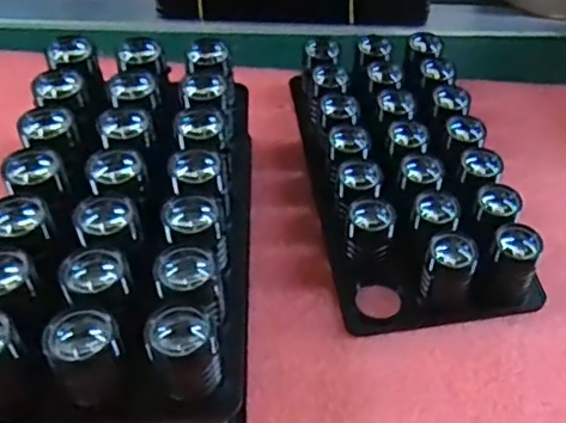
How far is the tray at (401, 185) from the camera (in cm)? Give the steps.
Endpoints: (383, 36), (453, 323)
Real span ≈ 15.9 cm
Span in the image = √((453 - 383)² + (323 - 36)²) = 295 px
Focal length ≈ 690 px
Depth = focal length × real span / span in the image = 690 × 15.9 / 295 = 37.2 cm
